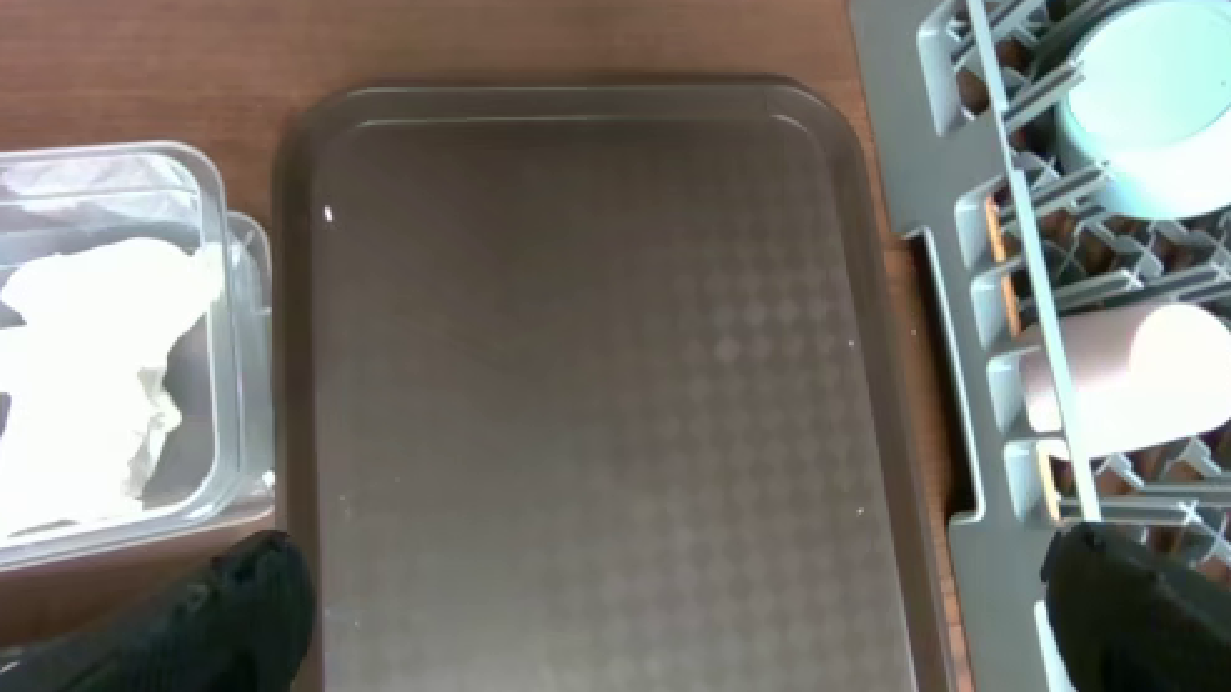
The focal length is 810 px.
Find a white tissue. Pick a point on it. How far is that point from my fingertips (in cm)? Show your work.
Where the fingertips would meet: at (665, 571), depth ≈ 9.5 cm
White tissue: at (108, 303), depth ≈ 32.7 cm
Forward = object depth − fingertip depth = 32.7 − 9.5 = 23.2 cm
Right of the fingertips ≈ -22.9 cm
Down from the fingertips ≈ -2.6 cm
Distance = √(forward² + right² + down²) = √(23.2² + (-22.9)² + (-2.6)²) = 32.7 cm
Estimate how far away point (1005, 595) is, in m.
0.381
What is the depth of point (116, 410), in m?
0.318
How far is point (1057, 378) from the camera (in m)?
0.342
